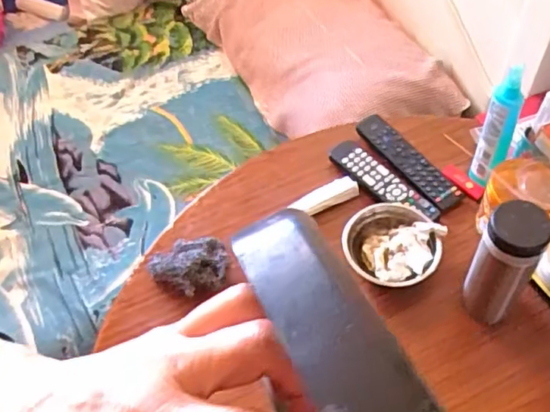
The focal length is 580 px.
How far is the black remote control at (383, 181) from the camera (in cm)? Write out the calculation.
Opposite edges: (338, 144), (432, 220)
True size parallel to the image plane ~ 17.6 cm
Size in the image = sqrt((432 - 338)**2 + (220 - 144)**2) = 121 px
Depth = focal length * true size / size in the image = 580 * 17.6 / 121 = 84.4 cm
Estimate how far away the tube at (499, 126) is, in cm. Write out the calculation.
Opposite edges: (517, 65), (481, 185)
True size parallel to the image plane ~ 17.0 cm
Size in the image = sqrt((517 - 481)**2 + (185 - 65)**2) = 125 px
Depth = focal length * true size / size in the image = 580 * 17.0 / 125 = 78.9 cm
